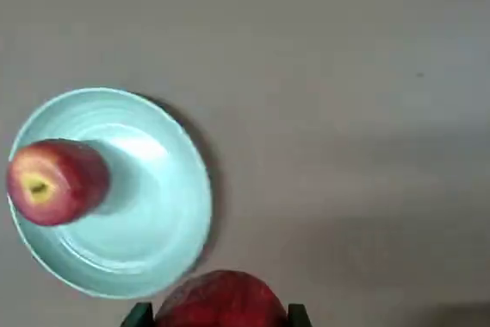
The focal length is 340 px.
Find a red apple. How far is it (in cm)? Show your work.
Location: (57, 177)
Endpoints: (58, 139), (58, 223)
Apparent span = 223 − 139 = 84 px
Actual span ≈ 6.9 cm
Depth = focal length × actual span / apparent span = 340 × 6.9 / 84 = 27.9 cm
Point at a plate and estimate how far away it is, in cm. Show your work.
Location: (131, 248)
Endpoints: (110, 89), (110, 297)
Apparent span = 297 − 89 = 208 px
Actual span ≈ 19.7 cm
Depth = focal length × actual span / apparent span = 340 × 19.7 / 208 = 32.2 cm
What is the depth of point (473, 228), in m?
0.297
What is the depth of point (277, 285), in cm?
32.8
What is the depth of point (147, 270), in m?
0.327
